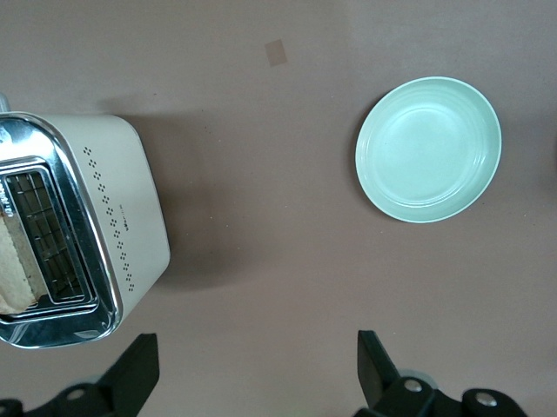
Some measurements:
Prompt: Would a gripper entering from the right border of the photo reach the toaster sooner than one entering from the left border?
Response: no

Prompt: If this photo were flipped top-to-bottom, on which side of centre would the toaster be: left or right?
Response: left

